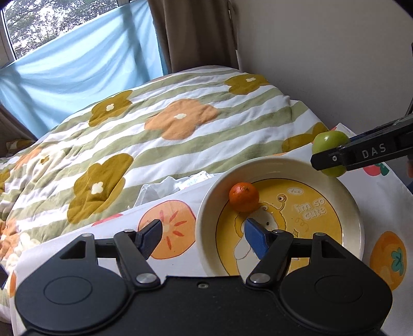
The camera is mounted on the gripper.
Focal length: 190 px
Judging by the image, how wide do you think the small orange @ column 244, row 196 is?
3.8cm.
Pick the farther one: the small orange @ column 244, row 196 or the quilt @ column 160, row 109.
The quilt.
